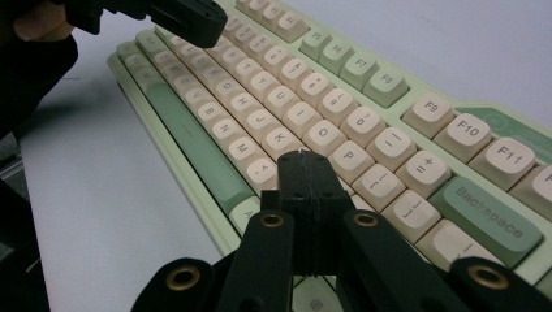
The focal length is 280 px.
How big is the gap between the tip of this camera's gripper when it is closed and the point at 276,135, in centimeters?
4.8

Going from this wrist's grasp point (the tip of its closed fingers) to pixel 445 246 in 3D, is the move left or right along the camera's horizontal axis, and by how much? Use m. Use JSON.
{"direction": "right", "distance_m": 0.058}

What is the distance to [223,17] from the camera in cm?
16.6

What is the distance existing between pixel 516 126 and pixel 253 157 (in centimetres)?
12.8

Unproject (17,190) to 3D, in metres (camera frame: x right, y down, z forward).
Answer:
(-0.941, 0.127, 1.025)

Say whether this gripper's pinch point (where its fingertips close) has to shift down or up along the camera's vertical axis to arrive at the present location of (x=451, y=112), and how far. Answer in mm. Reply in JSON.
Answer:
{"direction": "up", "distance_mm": 27}

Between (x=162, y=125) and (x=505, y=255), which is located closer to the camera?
(x=505, y=255)

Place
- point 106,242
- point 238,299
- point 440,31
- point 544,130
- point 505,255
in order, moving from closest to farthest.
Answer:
point 238,299
point 505,255
point 544,130
point 106,242
point 440,31

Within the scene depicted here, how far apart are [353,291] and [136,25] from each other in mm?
345

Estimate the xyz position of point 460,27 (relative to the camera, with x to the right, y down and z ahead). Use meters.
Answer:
(0.144, -0.100, 0.219)

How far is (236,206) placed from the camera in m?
0.140

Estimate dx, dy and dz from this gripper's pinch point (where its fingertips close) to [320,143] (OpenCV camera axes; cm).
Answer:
(1.5, -1.3, 3.5)

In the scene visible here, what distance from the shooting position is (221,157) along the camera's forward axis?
15.8 centimetres

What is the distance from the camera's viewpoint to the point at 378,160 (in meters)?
0.138

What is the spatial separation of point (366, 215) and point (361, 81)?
11.3 cm

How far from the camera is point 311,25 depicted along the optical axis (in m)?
0.202

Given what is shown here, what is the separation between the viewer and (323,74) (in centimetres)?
17.4

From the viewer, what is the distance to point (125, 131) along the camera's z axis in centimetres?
22.0

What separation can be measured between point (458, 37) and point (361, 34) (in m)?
0.072

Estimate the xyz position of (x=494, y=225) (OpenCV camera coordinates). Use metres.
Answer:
(0.085, 0.027, 0.109)

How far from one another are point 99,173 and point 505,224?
23.5cm

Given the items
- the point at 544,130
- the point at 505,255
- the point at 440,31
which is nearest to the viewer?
the point at 505,255

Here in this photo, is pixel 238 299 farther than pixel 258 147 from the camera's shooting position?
No

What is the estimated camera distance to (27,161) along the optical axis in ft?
0.723

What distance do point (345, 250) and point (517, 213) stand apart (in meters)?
0.090

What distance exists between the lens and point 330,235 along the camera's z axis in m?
0.074

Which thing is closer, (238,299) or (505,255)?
(238,299)
